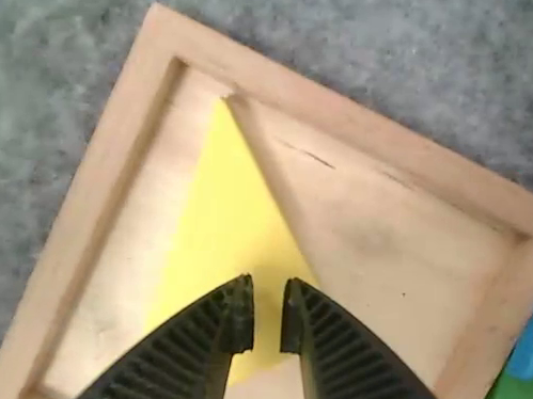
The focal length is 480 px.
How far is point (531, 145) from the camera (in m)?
0.131
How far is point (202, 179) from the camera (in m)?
0.131
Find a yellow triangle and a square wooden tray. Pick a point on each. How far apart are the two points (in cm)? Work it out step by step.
Yellow triangle: at (233, 233), depth ~ 13.2 cm
Square wooden tray: at (433, 248), depth ~ 13.2 cm
Gap across the image ~ 5.4 cm
Depth gap = 13.2 - 13.2 = 0.0 cm
Total distance = sqrt(gap across the image**2 + depth gap**2) = sqrt(5.4**2 + 0.0**2) = 5.4 cm
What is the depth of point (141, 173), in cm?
13.1
